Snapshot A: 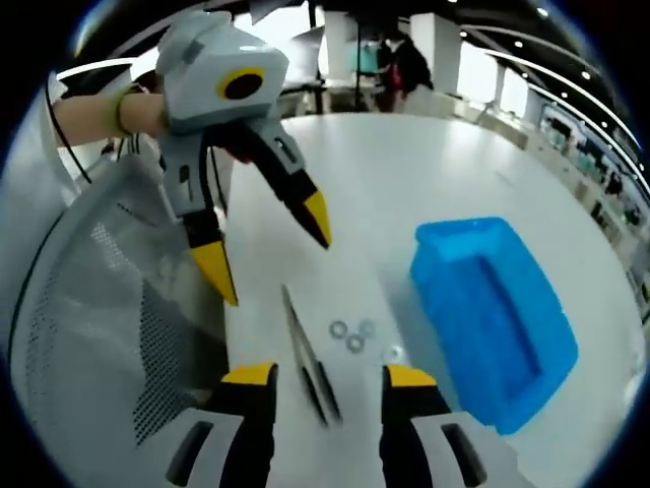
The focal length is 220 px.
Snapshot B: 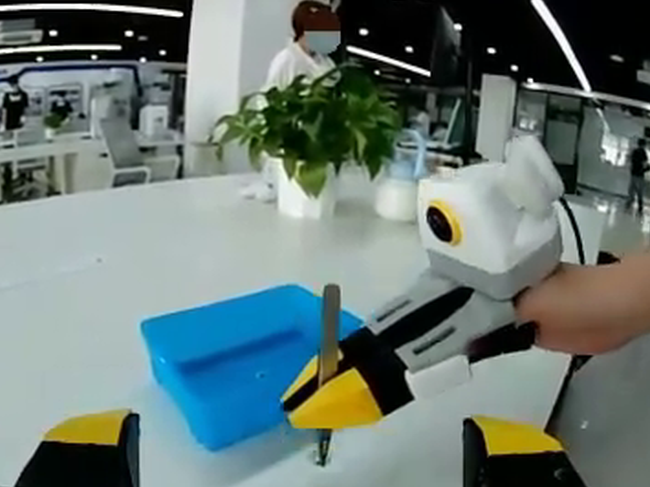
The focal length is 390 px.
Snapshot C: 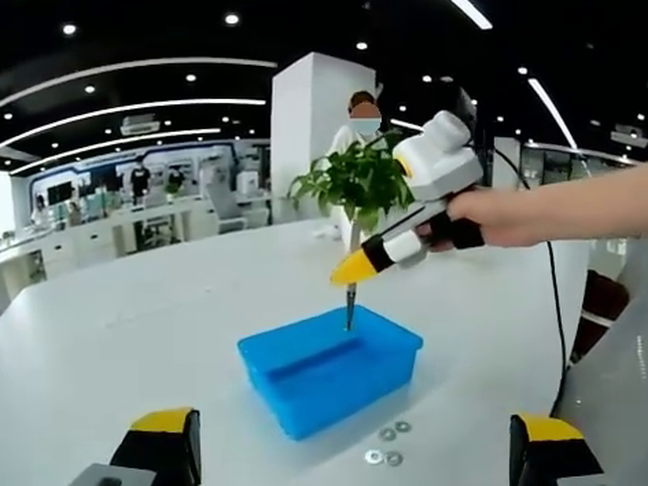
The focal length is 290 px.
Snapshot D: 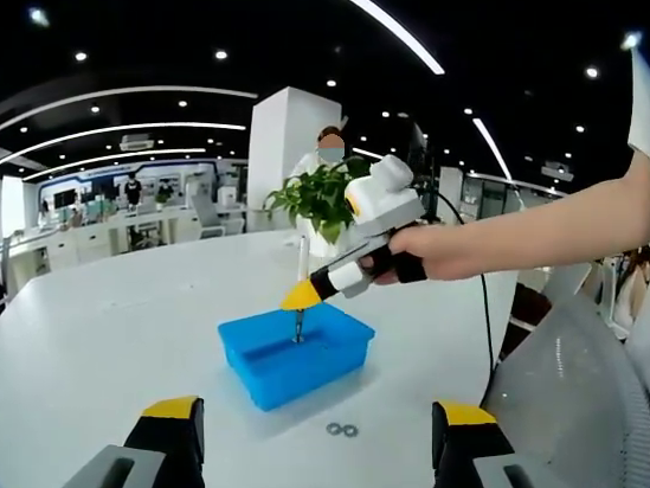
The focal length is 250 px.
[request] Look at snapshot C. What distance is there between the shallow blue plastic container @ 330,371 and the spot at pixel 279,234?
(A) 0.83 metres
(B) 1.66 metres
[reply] A
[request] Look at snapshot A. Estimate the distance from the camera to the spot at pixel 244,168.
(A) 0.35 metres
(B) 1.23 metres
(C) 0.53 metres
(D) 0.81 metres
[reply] A
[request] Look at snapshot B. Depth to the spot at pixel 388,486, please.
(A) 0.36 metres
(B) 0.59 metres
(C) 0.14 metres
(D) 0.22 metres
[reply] D
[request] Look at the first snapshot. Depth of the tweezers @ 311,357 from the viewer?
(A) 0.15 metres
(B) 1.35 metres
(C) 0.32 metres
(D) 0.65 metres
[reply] A
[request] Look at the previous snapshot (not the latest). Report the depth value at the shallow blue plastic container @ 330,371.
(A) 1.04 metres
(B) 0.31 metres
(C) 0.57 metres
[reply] B
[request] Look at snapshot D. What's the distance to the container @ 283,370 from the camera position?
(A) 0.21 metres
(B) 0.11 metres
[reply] A
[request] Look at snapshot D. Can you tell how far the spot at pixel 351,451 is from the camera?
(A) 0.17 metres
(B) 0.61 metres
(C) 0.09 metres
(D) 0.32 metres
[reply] A
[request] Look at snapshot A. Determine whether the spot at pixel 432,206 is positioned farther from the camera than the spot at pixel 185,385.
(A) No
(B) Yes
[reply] B
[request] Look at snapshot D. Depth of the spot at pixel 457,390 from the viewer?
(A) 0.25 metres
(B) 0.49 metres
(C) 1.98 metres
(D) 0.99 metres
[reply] A
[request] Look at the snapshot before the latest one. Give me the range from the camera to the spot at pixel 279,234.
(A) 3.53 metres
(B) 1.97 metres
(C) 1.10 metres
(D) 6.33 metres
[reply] C
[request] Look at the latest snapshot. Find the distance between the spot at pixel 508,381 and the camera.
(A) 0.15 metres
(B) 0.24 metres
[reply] B
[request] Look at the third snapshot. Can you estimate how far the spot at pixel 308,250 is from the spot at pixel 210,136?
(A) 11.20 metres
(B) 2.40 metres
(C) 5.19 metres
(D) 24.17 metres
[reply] C
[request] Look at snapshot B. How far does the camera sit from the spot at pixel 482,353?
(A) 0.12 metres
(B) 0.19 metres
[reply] B
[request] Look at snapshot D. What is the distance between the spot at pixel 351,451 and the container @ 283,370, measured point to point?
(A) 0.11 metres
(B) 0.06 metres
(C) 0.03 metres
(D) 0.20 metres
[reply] A
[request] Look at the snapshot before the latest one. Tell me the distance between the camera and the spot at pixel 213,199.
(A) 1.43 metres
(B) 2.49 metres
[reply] B
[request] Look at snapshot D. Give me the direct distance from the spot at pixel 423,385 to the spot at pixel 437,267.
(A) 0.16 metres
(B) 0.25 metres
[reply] A
